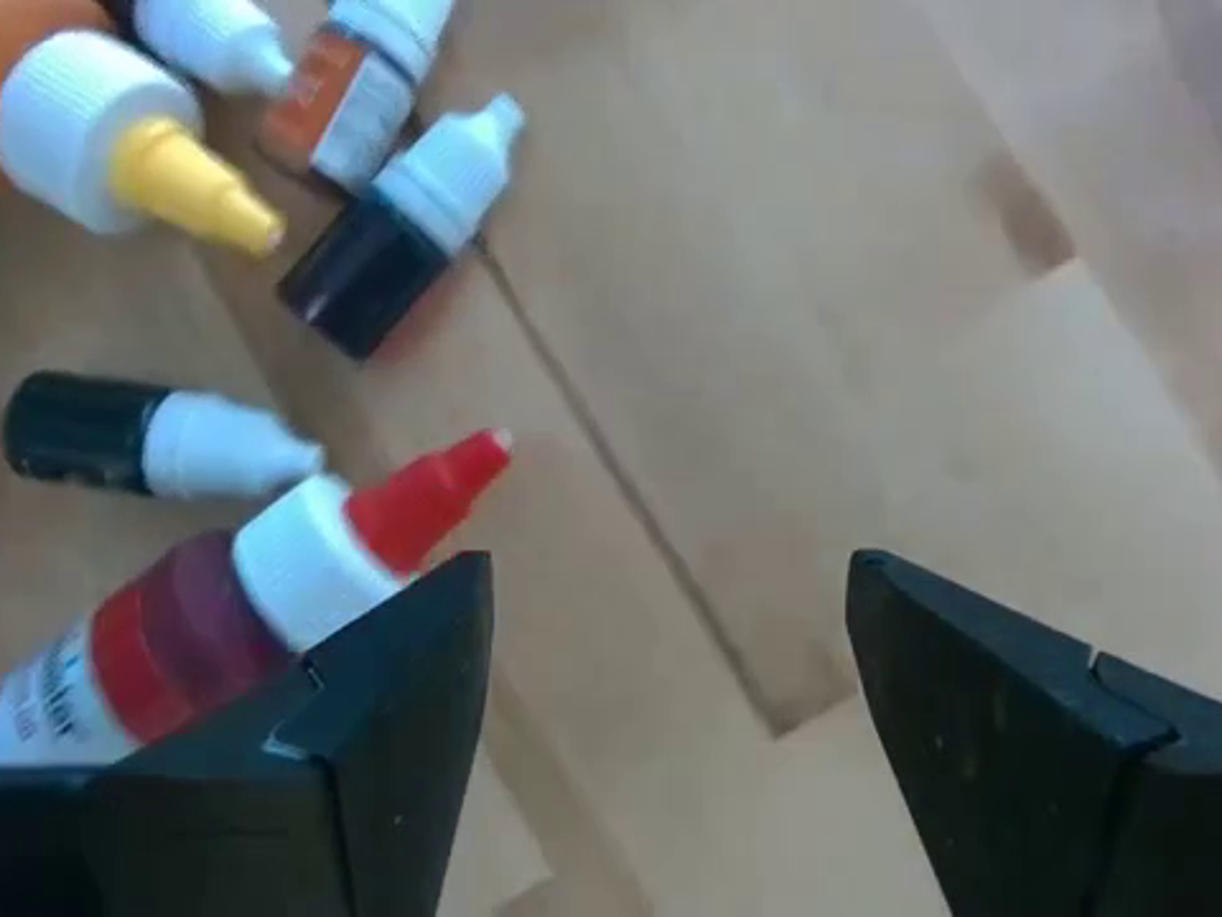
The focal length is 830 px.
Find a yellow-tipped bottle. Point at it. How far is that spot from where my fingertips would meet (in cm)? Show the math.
Where the fingertips would meet: pixel (692, 599), depth ~ 10.9 cm
Yellow-tipped bottle: pixel (174, 182), depth ~ 12.7 cm
Forward = object depth - fingertip depth = 12.7 - 10.9 = 1.8 cm
Right of the fingertips ~ -7.8 cm
Down from the fingertips ~ -6.1 cm
Distance = sqrt(forward**2 + right**2 + down**2) = sqrt(1.8**2 + (-7.8)**2 + (-6.1)**2) = 10.1 cm
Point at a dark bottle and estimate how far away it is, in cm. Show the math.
Position in the image: (400, 233)
Edges: (317, 328), (512, 103)
Apparent size = sqrt((512 - 317)**2 + (328 - 103)**2) = 298 px
Physical size ~ 4.8 cm
Depth = focal length * physical size / apparent size = 830 * 4.8 / 298 = 13.4 cm
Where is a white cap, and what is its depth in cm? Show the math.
Position in the image: (446, 177)
Edges: (431, 131), (498, 198)
Apparent size = sqrt((498 - 431)**2 + (198 - 131)**2) = 95 px
Physical size ~ 1.4 cm
Depth = focal length * physical size / apparent size = 830 * 1.4 / 95 = 12.2 cm
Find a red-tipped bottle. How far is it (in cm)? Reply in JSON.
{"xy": [253, 589], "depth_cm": 11.6}
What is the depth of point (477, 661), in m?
0.095
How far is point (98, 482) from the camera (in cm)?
13.4
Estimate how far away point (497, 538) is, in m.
0.145
